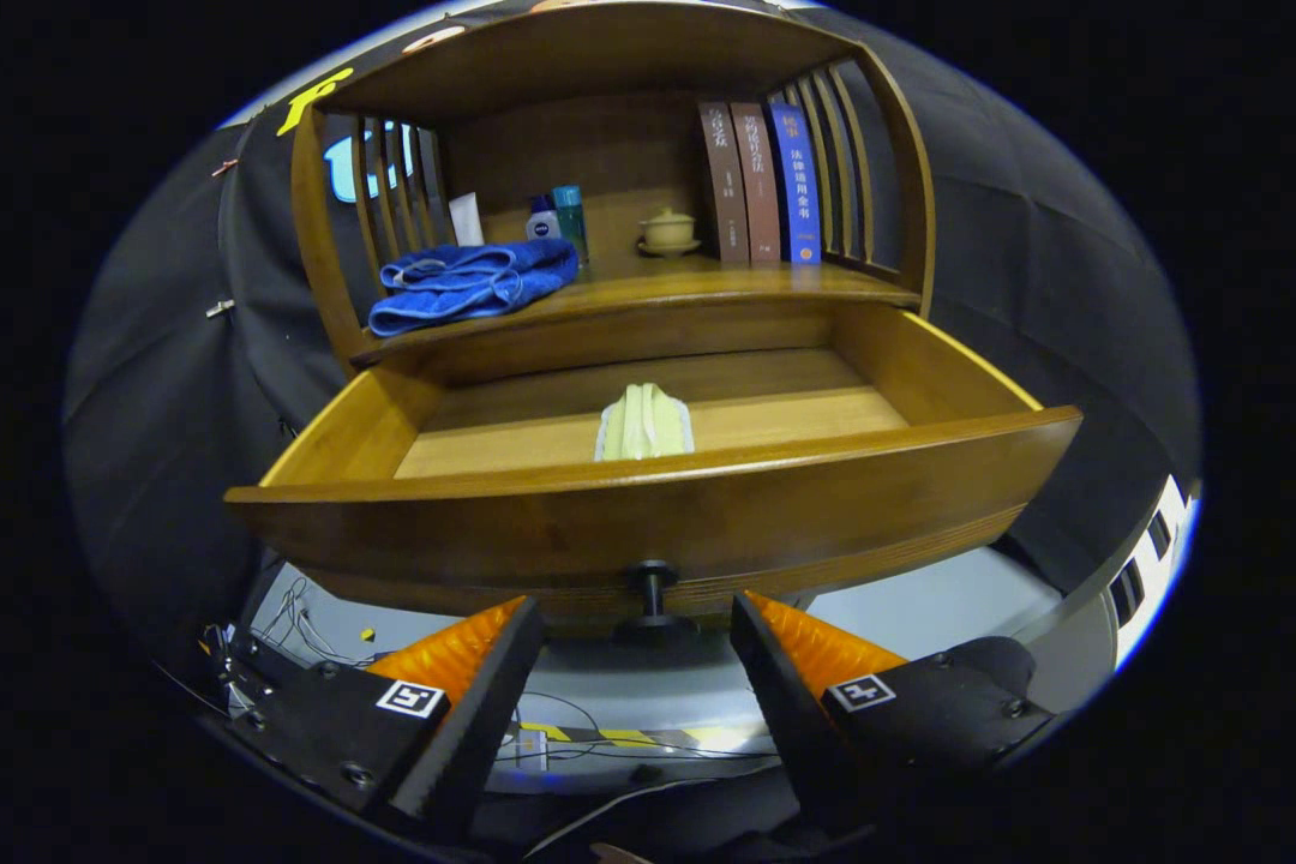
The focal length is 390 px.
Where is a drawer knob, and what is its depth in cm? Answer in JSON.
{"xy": [653, 597], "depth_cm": 13.9}
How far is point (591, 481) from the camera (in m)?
0.119
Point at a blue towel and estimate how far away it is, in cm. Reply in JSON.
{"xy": [468, 285], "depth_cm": 29.5}
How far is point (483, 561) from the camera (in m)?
0.145
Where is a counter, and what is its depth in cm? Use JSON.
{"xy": [700, 286], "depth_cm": 30.5}
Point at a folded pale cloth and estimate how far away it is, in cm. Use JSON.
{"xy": [645, 423], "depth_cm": 27.8}
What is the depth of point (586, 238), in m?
0.481
